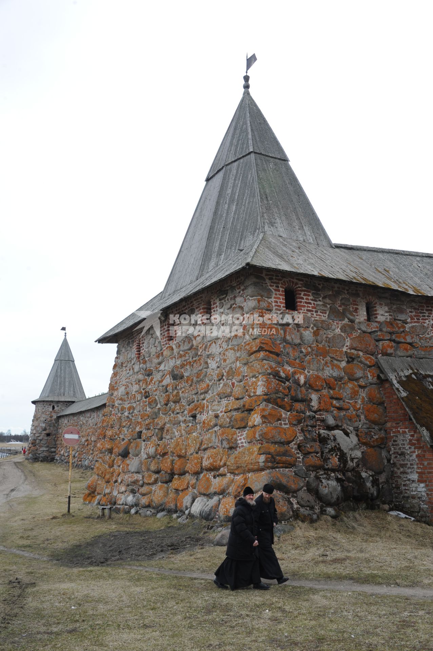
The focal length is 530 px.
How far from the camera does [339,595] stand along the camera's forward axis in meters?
5.29

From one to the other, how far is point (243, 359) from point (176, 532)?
3.27m

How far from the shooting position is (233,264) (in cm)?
1002

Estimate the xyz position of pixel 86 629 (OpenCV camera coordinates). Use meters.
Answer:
(-1.07, 2.52, 4.36)

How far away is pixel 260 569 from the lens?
6.05 m

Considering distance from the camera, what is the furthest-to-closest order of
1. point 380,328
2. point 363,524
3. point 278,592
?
point 380,328, point 363,524, point 278,592

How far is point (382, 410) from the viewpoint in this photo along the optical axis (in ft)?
32.9

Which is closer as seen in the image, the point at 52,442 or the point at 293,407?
the point at 293,407

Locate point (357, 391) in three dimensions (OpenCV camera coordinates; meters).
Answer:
(2.65, 1.24, 9.87)

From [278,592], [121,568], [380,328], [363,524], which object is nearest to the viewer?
[278,592]

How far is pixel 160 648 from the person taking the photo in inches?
152

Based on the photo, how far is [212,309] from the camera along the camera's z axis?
10.6 metres

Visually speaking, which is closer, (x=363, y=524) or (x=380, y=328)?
(x=363, y=524)

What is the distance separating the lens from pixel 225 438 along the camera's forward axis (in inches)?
365

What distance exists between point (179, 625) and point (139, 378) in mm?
8994

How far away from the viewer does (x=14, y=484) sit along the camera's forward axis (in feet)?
70.9

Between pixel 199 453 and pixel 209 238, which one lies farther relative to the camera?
pixel 209 238

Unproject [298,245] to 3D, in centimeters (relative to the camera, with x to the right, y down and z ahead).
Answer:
(174, -169, 1113)

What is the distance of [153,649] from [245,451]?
4.96m

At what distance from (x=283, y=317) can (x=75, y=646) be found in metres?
6.56

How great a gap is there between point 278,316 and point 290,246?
208cm

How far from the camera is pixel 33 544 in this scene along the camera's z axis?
9422mm

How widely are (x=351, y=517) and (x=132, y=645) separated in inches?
227
